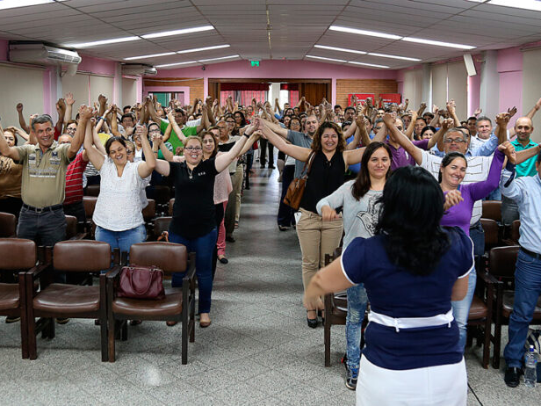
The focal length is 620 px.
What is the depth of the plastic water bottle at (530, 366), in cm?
401.2
